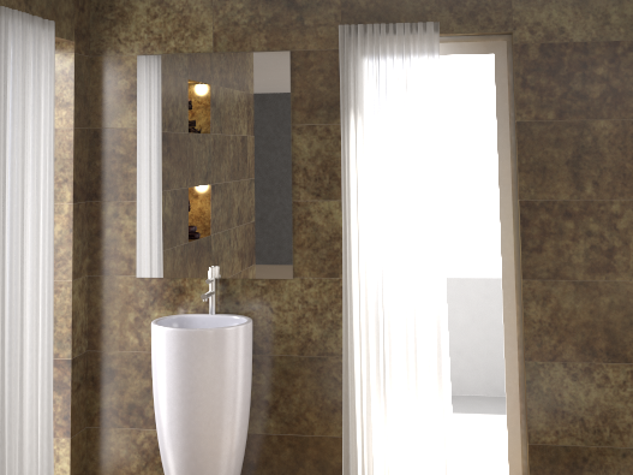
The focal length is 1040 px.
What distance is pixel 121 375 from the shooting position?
5.19 m

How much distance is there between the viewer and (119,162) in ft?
16.7

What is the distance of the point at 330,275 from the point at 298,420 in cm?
68

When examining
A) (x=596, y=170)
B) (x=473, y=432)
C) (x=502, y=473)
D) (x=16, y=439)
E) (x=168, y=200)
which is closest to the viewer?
(x=16, y=439)

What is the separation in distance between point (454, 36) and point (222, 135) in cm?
121

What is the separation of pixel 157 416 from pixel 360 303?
1033mm

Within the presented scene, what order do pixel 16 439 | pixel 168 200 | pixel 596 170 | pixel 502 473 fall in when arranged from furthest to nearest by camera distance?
pixel 502 473 → pixel 168 200 → pixel 596 170 → pixel 16 439

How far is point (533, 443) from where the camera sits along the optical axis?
4903 mm

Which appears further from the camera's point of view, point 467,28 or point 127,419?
point 127,419

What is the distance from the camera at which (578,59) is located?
4.72 m

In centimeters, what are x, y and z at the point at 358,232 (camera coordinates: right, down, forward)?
(19, -3, 491)

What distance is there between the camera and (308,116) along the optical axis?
194 inches

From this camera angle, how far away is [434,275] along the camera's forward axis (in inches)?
192

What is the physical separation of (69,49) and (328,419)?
2112 mm

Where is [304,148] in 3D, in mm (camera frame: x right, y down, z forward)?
(-57, -421, 4951)

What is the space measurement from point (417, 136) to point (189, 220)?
1.17 metres

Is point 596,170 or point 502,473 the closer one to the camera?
point 596,170

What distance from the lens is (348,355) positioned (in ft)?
16.3

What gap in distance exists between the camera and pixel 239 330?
15.5ft

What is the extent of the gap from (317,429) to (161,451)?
0.73m

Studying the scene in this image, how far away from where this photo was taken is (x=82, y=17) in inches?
195

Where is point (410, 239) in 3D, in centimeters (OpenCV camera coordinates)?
(43, 0, 488)

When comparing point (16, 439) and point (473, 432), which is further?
point (473, 432)
